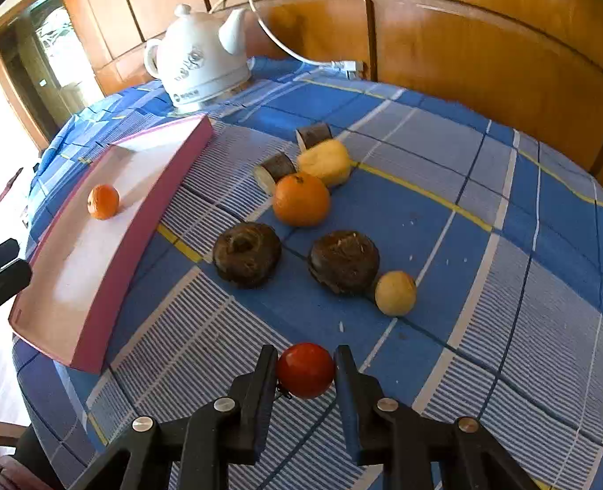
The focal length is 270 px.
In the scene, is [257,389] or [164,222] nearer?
[257,389]

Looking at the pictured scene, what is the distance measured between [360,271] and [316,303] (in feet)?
0.12

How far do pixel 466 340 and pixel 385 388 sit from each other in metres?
0.06

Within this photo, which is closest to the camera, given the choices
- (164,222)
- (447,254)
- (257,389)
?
(257,389)

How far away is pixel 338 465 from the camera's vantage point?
106 millimetres

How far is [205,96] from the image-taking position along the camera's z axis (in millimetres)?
378

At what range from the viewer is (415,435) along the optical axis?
5.3 centimetres

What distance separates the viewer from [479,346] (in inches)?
5.23

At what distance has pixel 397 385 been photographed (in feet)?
0.42

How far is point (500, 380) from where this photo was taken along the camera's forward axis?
117 millimetres

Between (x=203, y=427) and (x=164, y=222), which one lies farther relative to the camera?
(x=164, y=222)

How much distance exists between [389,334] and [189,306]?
13.4cm

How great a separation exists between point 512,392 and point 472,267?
3.63 inches

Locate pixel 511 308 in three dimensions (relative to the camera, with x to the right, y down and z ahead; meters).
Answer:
(0.145, 0.039, 0.143)

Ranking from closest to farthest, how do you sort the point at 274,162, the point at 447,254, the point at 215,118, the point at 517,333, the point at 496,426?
1. the point at 496,426
2. the point at 517,333
3. the point at 447,254
4. the point at 274,162
5. the point at 215,118

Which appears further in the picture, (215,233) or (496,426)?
(215,233)

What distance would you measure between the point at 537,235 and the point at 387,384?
18.8 cm

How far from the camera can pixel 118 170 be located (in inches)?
12.69

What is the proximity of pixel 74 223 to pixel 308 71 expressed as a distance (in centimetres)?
44.7

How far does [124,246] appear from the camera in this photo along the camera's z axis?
0.598 ft

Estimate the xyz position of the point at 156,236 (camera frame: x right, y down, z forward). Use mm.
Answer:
(-130, -11, 221)

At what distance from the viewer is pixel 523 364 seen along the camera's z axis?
0.391ft

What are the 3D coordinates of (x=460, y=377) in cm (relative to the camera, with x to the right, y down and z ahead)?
(9.4, 7.5, 12.5)
